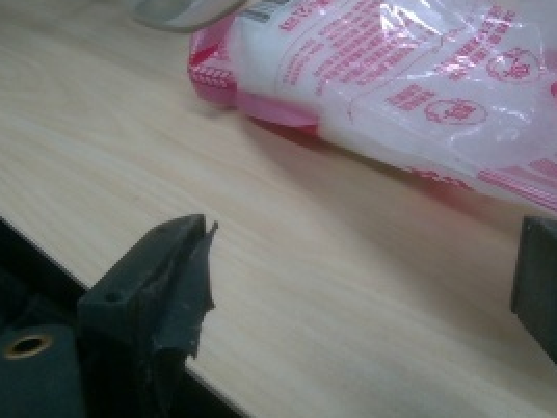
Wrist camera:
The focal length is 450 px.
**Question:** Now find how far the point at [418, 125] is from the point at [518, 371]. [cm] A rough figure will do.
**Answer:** about 8 cm

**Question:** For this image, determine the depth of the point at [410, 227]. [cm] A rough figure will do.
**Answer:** about 17 cm

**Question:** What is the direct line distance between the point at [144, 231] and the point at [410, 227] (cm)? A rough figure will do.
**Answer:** about 11 cm

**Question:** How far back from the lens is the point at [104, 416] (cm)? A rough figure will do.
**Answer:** about 7 cm

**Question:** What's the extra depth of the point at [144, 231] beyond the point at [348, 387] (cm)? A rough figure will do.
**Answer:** about 5 cm

